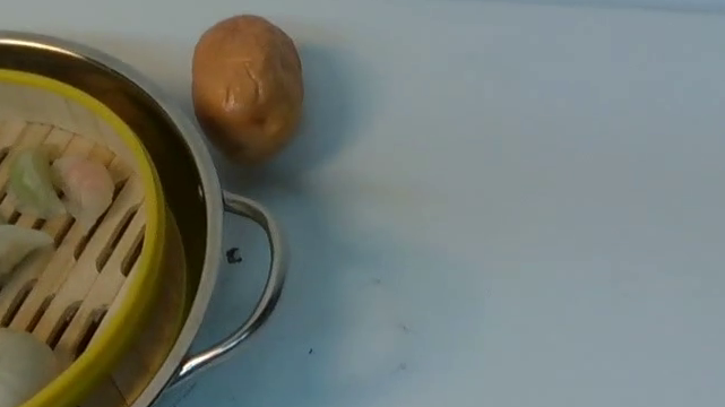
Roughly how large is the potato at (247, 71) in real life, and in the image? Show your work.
True span ≈ 8.2 cm
Edges: (247, 15), (247, 164)
Apparent span = 164 - 15 = 149 px
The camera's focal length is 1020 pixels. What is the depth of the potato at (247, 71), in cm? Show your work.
Distance from the camera = focal length × true span / apparent span = 1020 × 8.2 / 149 = 56.1 cm
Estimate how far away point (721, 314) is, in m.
0.519
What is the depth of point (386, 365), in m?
0.514
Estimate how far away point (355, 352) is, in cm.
51.9
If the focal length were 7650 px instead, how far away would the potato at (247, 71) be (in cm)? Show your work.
Distance from the camera = focal length × true span / apparent span = 7650 × 8.2 / 149 = 421.0 cm
